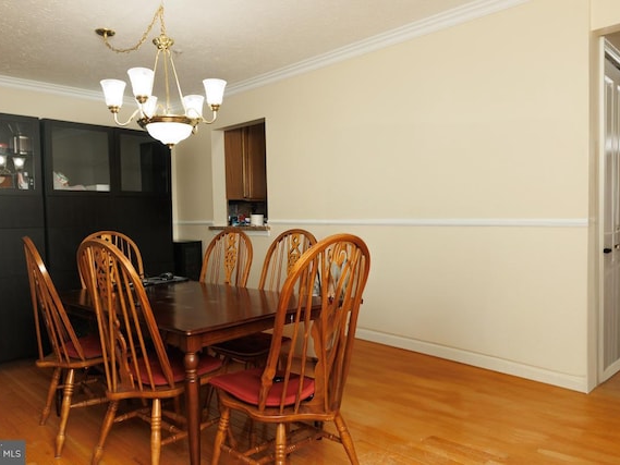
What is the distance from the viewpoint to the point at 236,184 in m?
5.35

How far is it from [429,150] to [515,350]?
1.41 metres

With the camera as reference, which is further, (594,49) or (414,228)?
(414,228)

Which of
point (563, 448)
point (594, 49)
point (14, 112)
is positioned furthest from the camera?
point (14, 112)

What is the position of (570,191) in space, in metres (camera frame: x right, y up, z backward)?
(1.47, 0.23, -2.82)

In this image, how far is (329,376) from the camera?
5.66 ft

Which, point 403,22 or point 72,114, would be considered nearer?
point 403,22

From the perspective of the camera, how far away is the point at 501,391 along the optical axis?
111 inches

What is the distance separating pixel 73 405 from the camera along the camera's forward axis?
219cm

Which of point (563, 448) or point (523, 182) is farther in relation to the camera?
point (523, 182)

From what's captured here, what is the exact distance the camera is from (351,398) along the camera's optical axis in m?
2.74

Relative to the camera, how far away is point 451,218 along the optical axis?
3.35 meters

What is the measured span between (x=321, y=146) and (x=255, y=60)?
90cm

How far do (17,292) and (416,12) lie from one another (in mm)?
3396

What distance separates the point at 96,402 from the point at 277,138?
9.36 ft

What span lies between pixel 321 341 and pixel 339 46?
283 cm

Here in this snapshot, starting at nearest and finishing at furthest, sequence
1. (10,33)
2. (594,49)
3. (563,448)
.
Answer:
(563,448)
(594,49)
(10,33)

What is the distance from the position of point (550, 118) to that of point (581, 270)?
884 mm

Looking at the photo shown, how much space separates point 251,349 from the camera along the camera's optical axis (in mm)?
2437

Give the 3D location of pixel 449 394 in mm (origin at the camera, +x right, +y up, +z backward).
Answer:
(777, -906, -2775)

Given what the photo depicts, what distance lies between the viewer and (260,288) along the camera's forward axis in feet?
9.11

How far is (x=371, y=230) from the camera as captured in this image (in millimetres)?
3832

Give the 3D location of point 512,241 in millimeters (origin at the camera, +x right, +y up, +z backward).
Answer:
(1244, -54, -3065)
